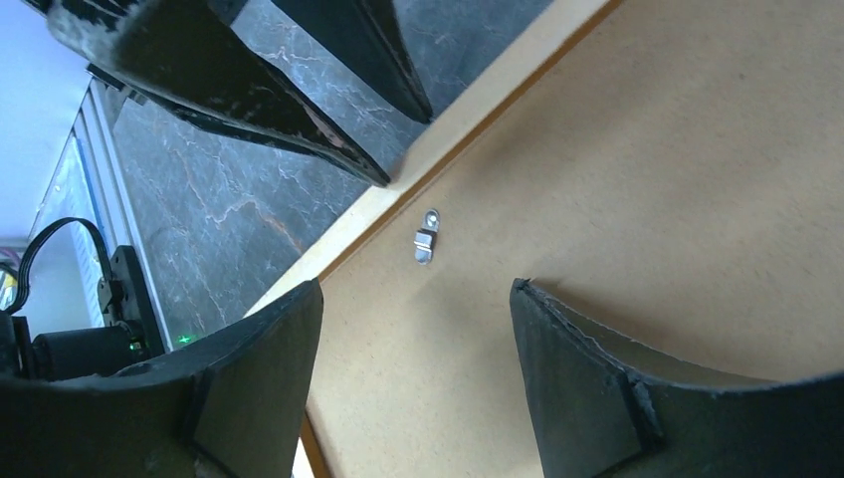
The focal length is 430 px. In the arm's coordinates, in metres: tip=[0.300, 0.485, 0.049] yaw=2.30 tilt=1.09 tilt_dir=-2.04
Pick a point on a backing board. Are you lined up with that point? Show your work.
Backing board: pixel (647, 200)
Spot straight below the gripper: (455, 287)
Error right in the image ~ 0.071 m
Error up in the image ~ 0.028 m
Image right, in the arm's axes = (cos(yaw), sin(yaw)) = (cos(2.30), sin(2.30)) = (-0.666, 0.746)
Image up, in the arm's axes = (-sin(yaw), cos(yaw)) = (-0.746, -0.666)
Move = error right * image right + error up * image up = 0.071 * (-0.666, 0.746) + 0.028 * (-0.746, -0.666) = (-0.068, 0.034) m
Goal = tip + move = (0.300, 0.485) + (-0.068, 0.034) = (0.232, 0.519) m
Distance to move = sqrt((-0.068)**2 + 0.034**2) = 0.076 m
Lined up (within 0.02 m)? 0.076 >= 0.02, so no
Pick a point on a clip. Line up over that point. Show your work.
Clip: pixel (426, 237)
Spot straight below the gripper: (455, 287)
Error right in the image ~ -0.012 m
Error up in the image ~ 0.021 m
Image right, in the arm's axes = (cos(yaw), sin(yaw)) = (cos(2.30), sin(2.30)) = (-0.666, 0.746)
Image up, in the arm's axes = (-sin(yaw), cos(yaw)) = (-0.746, -0.666)
Move = error right * image right + error up * image up = -0.012 * (-0.666, 0.746) + 0.021 * (-0.746, -0.666) = (-0.008, -0.023) m
Goal = tip + move = (0.300, 0.485) + (-0.008, -0.023) = (0.292, 0.462) m
Distance to move = sqrt((-0.008)**2 + (-0.023)**2) = 0.024 m
Lined up before the move (within 0.02 m)? 0.024 >= 0.02, so no
